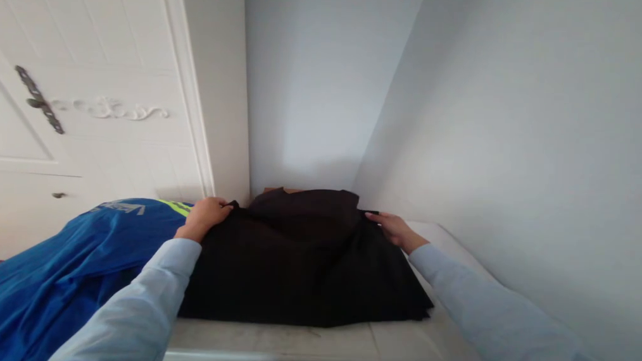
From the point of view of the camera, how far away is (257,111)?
117.0cm

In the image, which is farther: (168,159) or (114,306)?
(168,159)

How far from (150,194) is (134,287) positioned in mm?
652

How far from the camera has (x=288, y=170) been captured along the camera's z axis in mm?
1357

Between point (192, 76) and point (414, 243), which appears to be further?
point (192, 76)

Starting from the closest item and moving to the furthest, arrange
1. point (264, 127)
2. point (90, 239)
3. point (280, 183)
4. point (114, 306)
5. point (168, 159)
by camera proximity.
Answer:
point (114, 306) < point (90, 239) < point (168, 159) < point (264, 127) < point (280, 183)

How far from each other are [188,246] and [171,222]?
0.219m

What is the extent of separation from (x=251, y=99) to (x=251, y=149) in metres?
0.377

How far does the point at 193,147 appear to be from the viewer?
614 mm

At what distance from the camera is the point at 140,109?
0.537 metres

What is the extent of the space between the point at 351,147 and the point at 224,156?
32.27 inches

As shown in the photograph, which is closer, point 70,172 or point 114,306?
point 114,306

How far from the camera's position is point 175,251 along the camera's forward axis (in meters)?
0.269

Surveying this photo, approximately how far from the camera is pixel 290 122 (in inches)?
48.29

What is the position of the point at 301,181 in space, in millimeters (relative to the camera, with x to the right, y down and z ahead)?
(-149, 16, 1413)

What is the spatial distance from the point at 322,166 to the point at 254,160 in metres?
0.468

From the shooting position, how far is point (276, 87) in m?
1.131

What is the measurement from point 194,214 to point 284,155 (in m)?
1.001

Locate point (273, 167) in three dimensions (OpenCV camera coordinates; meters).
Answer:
(-0.333, -0.117, 1.332)

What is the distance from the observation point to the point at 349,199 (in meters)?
0.462

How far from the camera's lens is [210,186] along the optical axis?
704 millimetres

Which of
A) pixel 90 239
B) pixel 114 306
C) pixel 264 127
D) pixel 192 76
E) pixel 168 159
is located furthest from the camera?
pixel 264 127

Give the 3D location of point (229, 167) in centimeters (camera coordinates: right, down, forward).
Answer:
(-57.7, -10.7, 118.8)
